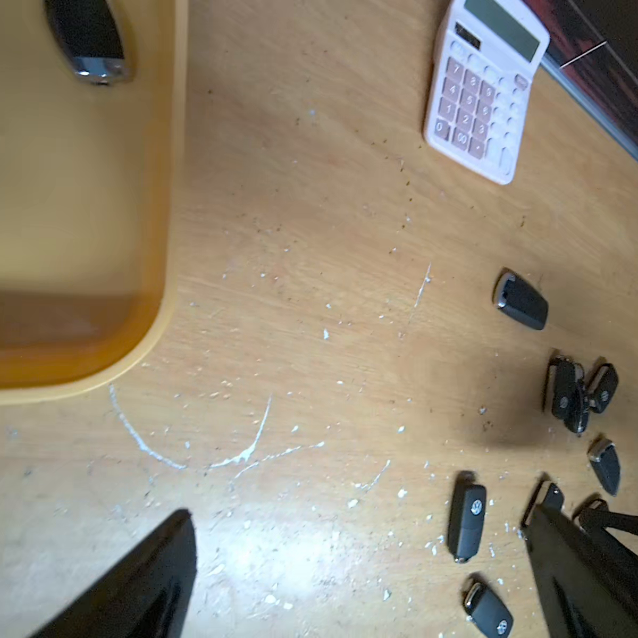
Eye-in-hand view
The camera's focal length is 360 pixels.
If the photo were a map with north at the top, would the white calculator be north of the black key fob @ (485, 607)?
yes

If you read the image row by row starting at the bottom edge, which of the white calculator or the black key fob comes up first?
the black key fob

